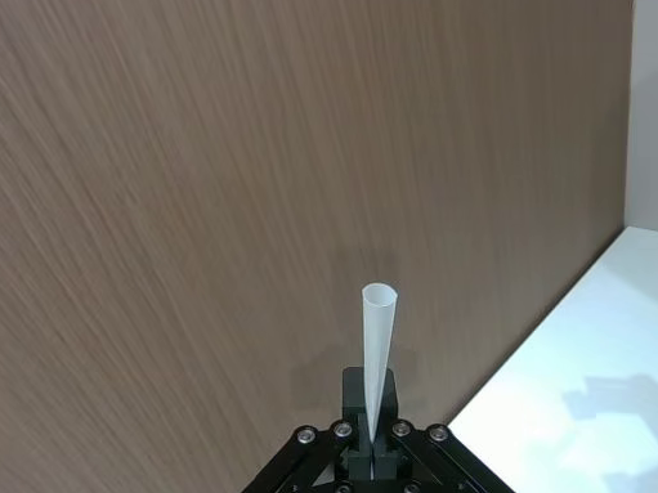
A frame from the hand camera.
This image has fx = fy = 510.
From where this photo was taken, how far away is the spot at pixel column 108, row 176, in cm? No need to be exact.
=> 24 cm
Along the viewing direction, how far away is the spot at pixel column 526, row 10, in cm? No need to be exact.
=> 40 cm
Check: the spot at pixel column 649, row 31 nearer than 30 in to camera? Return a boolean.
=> true
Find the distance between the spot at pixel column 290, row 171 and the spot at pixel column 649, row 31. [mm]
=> 438 mm
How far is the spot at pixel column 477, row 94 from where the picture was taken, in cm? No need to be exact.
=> 39 cm
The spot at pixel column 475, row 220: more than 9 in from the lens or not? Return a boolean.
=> true
